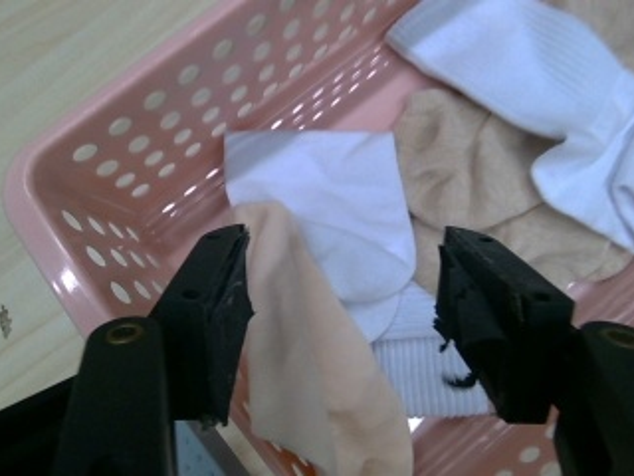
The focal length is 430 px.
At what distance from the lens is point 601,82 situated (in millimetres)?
203

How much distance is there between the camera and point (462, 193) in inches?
7.79

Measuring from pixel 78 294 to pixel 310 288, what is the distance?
85mm

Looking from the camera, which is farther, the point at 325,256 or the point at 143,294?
the point at 325,256

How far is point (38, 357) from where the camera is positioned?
0.672 feet

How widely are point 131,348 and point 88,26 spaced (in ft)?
0.754

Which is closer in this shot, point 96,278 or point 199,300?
point 199,300

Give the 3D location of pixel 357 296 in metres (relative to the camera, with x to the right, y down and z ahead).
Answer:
(0.017, 0.025, 0.185)

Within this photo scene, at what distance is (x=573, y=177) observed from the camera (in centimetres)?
19.3

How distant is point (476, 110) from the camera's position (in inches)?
8.15

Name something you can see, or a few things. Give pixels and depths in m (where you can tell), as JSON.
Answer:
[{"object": "beige sock", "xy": [314, 348]}, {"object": "white sock", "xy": [333, 199], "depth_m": 0.200}, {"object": "basket wall", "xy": [133, 149], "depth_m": 0.165}]

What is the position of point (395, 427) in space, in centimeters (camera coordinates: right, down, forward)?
(3.4, 8.2, 18.5)

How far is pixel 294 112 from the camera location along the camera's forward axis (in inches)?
8.41

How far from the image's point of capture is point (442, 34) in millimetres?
215

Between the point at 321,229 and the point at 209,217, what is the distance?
6.1 centimetres

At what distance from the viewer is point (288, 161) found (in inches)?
8.02

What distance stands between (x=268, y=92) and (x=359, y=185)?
0.199 feet
